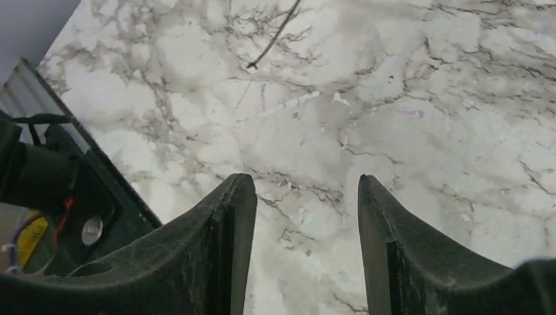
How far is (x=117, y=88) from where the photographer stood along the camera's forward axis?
524 mm

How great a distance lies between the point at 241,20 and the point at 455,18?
0.699ft

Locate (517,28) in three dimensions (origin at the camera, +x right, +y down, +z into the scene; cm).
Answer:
(15.7, -8.5, 27.3)

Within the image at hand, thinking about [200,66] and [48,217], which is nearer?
[200,66]

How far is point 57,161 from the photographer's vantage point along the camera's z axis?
19.05 inches

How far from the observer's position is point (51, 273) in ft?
1.585

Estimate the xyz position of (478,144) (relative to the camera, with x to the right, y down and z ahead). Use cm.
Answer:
(12.6, -0.8, 26.9)

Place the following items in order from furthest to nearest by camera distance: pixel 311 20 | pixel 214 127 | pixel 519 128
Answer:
pixel 214 127 > pixel 311 20 > pixel 519 128

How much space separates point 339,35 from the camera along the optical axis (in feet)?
1.179

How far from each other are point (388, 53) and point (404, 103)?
4.5cm

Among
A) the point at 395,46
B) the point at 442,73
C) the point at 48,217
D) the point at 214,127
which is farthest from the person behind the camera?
the point at 48,217

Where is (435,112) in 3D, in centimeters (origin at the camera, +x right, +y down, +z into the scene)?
(10.7, -3.0, 29.1)

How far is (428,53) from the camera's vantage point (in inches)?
12.06

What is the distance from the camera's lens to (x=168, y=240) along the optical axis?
0.309ft

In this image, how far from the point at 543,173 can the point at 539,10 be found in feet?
0.359

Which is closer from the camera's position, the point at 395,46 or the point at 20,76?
the point at 395,46

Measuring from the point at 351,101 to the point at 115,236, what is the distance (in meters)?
0.263

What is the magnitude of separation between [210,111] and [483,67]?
0.802 feet

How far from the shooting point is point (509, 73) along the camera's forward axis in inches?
10.60

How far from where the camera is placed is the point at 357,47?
344 millimetres

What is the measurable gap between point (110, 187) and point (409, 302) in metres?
0.451

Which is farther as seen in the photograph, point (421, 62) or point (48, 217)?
point (48, 217)

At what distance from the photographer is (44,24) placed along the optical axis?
2.245ft
